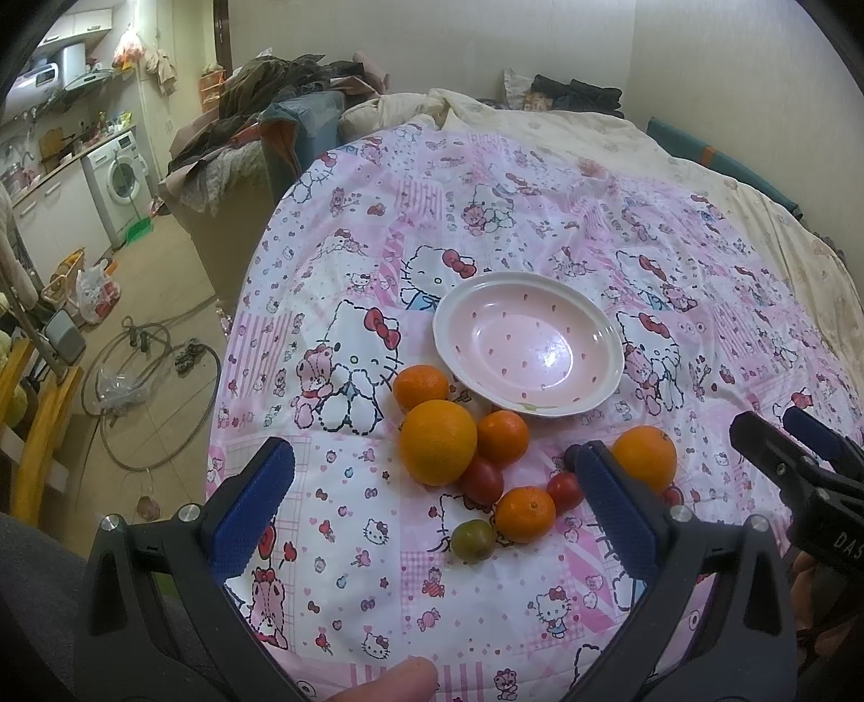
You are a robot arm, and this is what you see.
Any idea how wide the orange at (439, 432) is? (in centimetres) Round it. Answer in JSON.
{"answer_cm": 5}
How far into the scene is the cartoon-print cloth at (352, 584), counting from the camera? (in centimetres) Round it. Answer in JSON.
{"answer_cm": 17}
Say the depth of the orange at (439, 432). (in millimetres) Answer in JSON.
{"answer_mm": 215}
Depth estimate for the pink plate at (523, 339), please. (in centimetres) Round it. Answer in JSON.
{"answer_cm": 35}
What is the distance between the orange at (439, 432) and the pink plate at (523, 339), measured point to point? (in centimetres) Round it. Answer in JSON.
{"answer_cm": 18}
